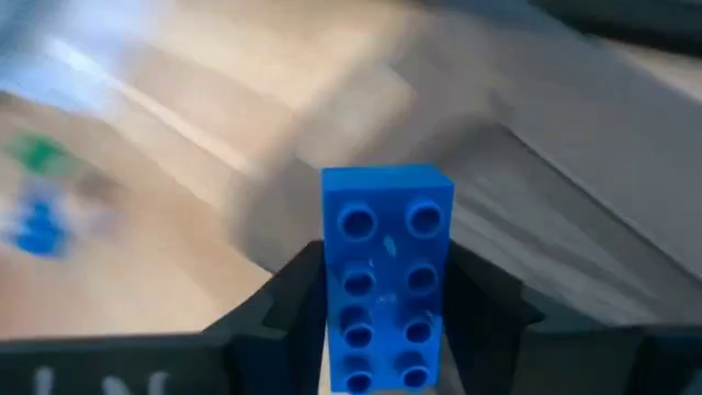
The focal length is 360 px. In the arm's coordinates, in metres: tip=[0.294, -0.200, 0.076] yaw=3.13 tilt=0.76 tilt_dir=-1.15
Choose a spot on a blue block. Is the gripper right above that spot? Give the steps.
Blue block: at (386, 274)
Where the gripper would land: (382, 254)
Offset right in the picture ≈ 0.007 m
Offset up in the picture ≈ -0.008 m
Picture right, in the arm's axes = (cos(yaw), sin(yaw)) = (cos(3.13), sin(3.13)) = (-1.000, 0.012)
Picture up, in the arm's axes = (-sin(yaw), cos(yaw)) = (-0.012, -1.000)
Move = offset right × picture right + offset up × picture up = 0.007 × (-1.000, 0.012) + (-0.008) × (-0.012, -1.000) = (-0.007, 0.008) m
Goal = tip + move = (0.294, -0.200) + (-0.007, 0.008) = (0.287, -0.192) m
Distance to move = √((-0.007)² + 0.008²) = 0.011 m
Lined up (within 0.02 m)? 0.011 < 0.02, so yes
